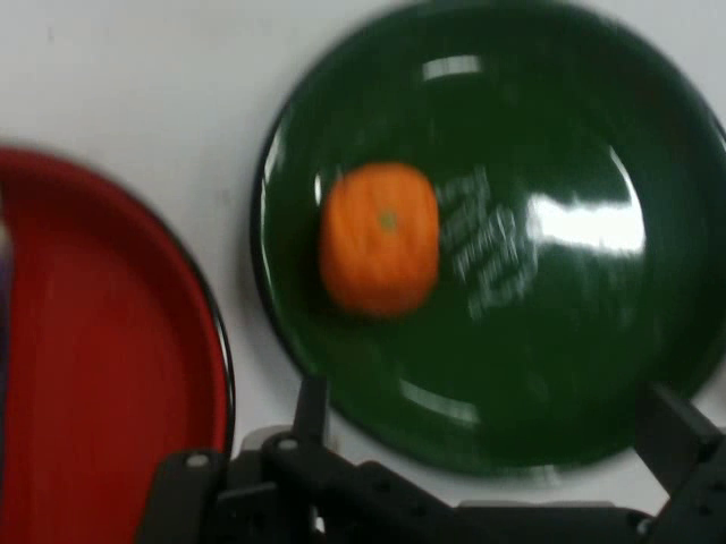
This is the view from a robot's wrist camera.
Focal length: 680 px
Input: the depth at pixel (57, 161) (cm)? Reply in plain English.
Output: 30.9 cm, roughly.
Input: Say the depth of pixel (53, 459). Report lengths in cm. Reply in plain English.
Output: Around 31.4 cm.
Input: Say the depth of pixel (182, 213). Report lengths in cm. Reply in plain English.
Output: Roughly 34.0 cm from the viewpoint.
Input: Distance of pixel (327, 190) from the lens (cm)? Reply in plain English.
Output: Its depth is about 34.1 cm.
